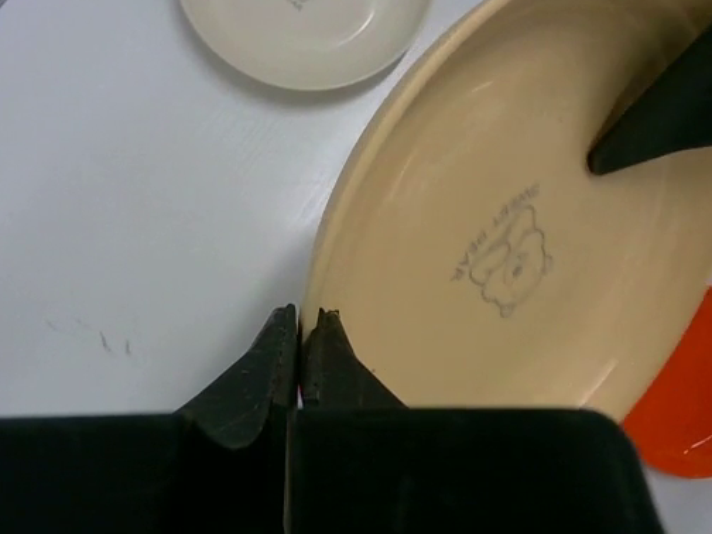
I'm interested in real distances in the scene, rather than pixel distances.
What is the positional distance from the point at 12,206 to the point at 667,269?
0.42 meters

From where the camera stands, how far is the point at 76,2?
40.3 cm

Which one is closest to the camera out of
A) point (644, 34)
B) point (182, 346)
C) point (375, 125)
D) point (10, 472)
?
point (10, 472)

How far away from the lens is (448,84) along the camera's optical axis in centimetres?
15.6

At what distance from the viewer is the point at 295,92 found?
424mm

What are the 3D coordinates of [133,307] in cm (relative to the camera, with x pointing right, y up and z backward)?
(-16.5, -3.0, -40.5)

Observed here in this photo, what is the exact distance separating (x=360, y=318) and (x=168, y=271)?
0.921 feet

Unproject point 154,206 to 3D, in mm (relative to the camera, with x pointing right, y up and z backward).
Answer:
(-151, 45, -409)

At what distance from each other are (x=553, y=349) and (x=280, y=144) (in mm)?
266

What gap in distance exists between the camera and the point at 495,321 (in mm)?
209

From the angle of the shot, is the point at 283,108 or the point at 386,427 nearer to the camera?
the point at 386,427

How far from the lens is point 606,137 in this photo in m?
0.19

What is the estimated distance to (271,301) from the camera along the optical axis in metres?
0.42

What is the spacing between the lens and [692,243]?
0.23 m

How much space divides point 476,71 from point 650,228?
0.395 feet

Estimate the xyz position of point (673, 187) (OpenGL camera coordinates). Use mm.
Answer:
(129, 32, -227)

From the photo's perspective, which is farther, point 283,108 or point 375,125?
point 283,108

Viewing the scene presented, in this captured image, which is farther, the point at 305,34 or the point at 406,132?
the point at 305,34

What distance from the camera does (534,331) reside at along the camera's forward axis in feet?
0.74

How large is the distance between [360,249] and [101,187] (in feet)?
1.03

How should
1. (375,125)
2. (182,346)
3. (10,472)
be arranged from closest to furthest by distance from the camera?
(10,472) < (375,125) < (182,346)

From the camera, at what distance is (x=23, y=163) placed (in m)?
0.40

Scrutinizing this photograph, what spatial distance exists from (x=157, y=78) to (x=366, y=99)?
0.526ft
